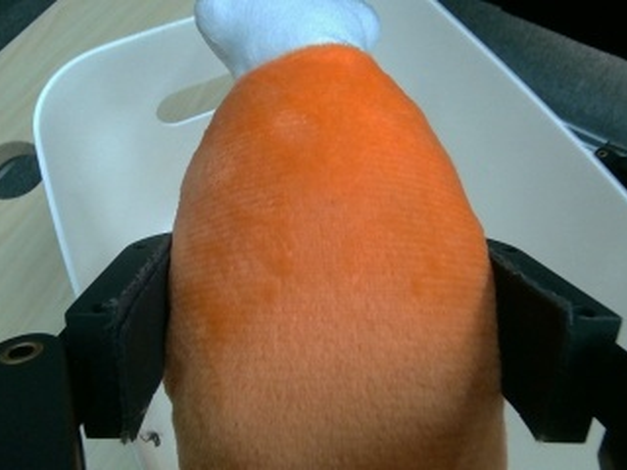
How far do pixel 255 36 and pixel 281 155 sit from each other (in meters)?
0.040

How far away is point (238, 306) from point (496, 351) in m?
0.049

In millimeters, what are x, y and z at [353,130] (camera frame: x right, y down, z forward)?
(7, -18, 76)

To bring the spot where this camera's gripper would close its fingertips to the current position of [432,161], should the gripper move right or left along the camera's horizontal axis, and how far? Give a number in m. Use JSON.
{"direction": "right", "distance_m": 0.021}

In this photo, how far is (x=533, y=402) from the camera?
77mm

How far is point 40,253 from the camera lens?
27.1 centimetres

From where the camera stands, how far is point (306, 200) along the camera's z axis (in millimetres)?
70

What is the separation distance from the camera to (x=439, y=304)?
0.072m

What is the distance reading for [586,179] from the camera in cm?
17.9

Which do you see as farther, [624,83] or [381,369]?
[624,83]

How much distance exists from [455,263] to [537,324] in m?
0.018

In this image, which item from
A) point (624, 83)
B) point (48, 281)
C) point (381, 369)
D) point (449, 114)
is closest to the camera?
point (381, 369)

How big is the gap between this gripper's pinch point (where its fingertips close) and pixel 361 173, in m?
0.046

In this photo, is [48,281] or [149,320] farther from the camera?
[48,281]

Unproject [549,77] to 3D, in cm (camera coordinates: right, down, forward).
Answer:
(68.0, -45.7, 128.0)

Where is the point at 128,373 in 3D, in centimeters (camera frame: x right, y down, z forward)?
(-3.0, 2.2, 6.6)

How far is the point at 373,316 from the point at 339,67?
49 millimetres

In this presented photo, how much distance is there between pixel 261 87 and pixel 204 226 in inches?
1.19

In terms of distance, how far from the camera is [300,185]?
0.233ft

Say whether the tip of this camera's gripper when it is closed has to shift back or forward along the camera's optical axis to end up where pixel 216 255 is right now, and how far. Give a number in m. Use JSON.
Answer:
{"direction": "back", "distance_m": 0.042}

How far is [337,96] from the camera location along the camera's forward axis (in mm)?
79

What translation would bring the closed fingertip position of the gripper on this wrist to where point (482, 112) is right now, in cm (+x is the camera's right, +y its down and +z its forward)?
(7.8, -6.5, 9.0)

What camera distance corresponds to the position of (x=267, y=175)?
7.2cm

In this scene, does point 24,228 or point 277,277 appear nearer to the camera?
point 277,277

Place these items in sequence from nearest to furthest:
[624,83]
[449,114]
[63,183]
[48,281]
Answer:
1. [63,183]
2. [449,114]
3. [48,281]
4. [624,83]

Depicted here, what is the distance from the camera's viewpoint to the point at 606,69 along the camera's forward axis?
1260 mm

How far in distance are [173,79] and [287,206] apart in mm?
157
